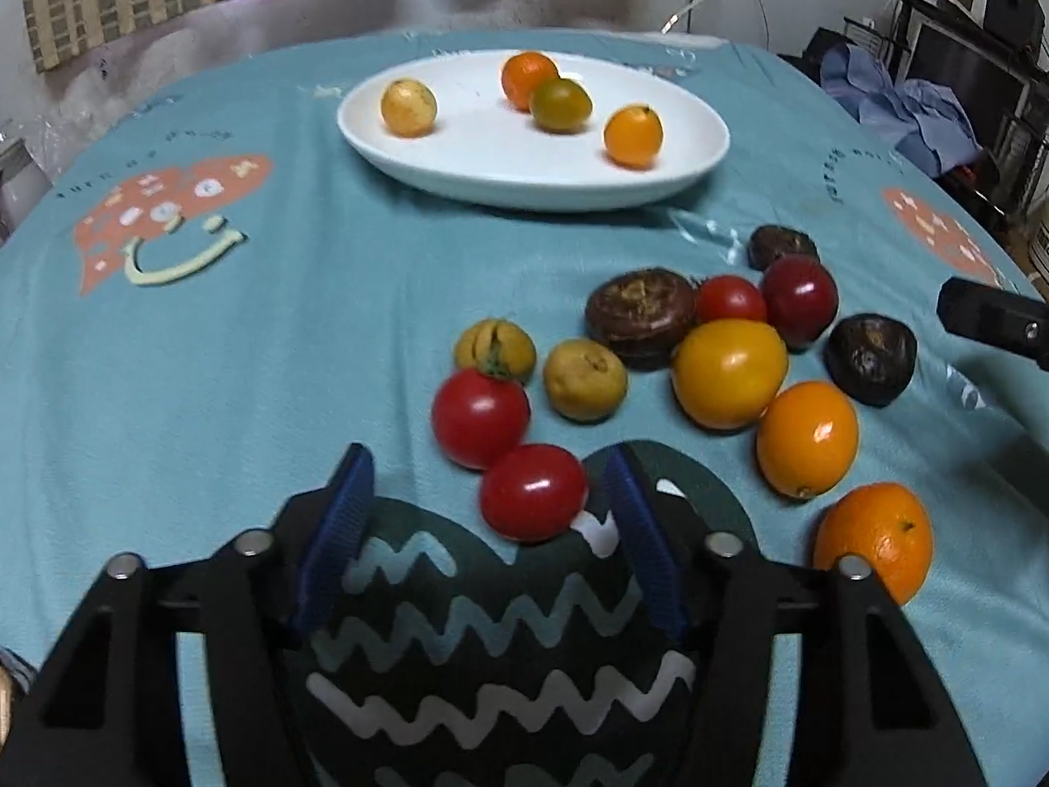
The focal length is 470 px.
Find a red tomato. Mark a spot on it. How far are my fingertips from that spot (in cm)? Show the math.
Where the fingertips would meet: at (484, 453), depth ≈ 13.1 cm
Red tomato: at (532, 492), depth ≈ 11.6 cm
Forward = object depth - fingertip depth = 11.6 - 13.1 = -1.5 cm
Right of the fingertips ≈ 1.2 cm
Down from the fingertips ≈ 0.7 cm
Total distance = √(forward² + right² + down²) = √((-1.5)² + 1.2² + 0.7²) = 2.0 cm
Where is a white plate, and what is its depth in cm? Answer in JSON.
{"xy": [488, 180], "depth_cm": 20.2}
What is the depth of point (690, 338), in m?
0.147
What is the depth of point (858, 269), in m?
0.205
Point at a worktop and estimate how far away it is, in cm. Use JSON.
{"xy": [180, 342], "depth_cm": 16.9}
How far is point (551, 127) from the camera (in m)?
0.296
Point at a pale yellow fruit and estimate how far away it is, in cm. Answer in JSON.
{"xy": [409, 107], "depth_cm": 26.4}
